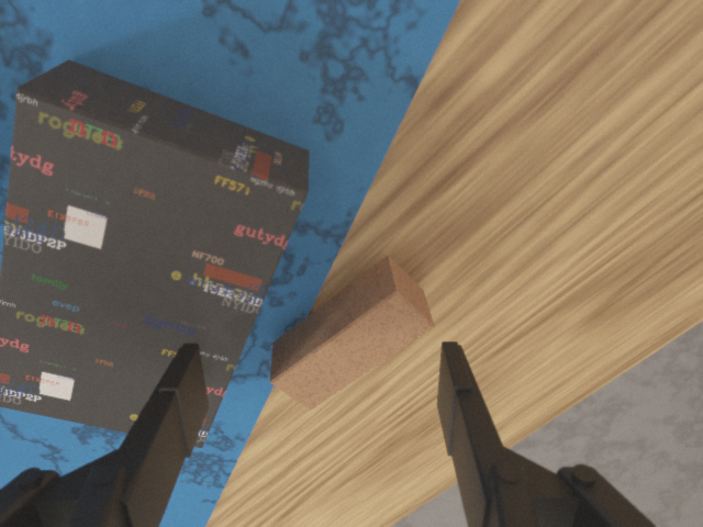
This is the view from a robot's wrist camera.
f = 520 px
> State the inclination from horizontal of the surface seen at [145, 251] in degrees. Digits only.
0
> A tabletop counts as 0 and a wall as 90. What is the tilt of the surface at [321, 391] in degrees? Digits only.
0
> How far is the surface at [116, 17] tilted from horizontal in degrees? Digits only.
0
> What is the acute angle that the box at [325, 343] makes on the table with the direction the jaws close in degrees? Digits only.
41
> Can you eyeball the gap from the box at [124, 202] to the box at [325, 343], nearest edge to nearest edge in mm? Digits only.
14
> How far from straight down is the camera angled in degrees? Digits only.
33
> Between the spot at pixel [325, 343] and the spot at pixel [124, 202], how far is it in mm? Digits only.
78
